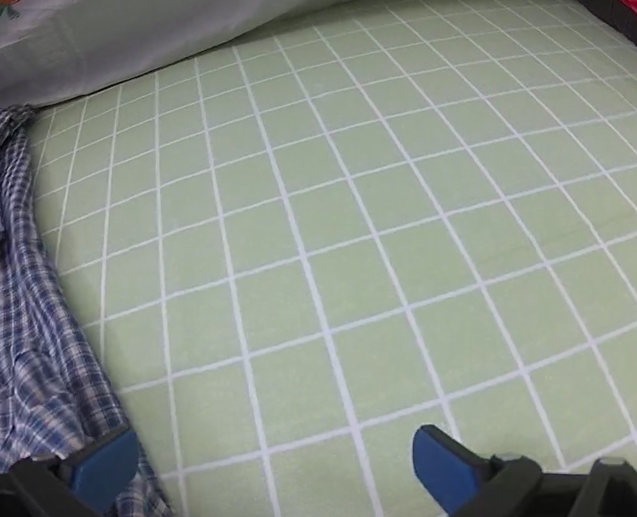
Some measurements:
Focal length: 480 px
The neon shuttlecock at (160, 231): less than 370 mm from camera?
I don't see the neon shuttlecock anywhere in the frame.
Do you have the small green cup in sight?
no
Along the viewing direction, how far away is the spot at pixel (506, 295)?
roughly 199 mm
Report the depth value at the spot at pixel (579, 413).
roughly 160 mm
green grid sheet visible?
yes
